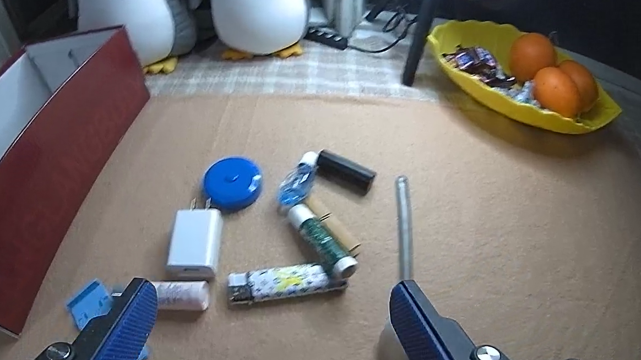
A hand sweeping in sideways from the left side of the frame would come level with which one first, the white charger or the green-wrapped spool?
the white charger
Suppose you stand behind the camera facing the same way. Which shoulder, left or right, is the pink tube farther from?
right
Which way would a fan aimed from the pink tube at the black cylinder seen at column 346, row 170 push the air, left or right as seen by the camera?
right
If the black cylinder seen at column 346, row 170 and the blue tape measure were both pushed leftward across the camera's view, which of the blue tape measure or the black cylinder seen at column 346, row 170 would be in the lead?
the blue tape measure
